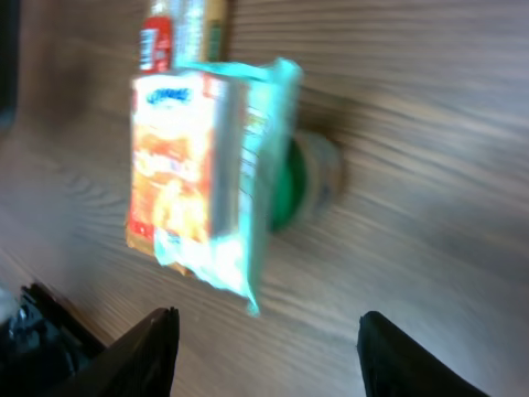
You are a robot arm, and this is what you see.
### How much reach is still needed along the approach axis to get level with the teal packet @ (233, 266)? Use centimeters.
~8.3 cm

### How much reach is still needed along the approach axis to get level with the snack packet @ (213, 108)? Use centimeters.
~7.9 cm

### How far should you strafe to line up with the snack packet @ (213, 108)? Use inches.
0.9 in to the left

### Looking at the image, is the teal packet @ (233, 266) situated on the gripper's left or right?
left

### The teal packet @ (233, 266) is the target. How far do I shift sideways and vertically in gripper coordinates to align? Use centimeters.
2.0 cm to the left / 4.0 cm down

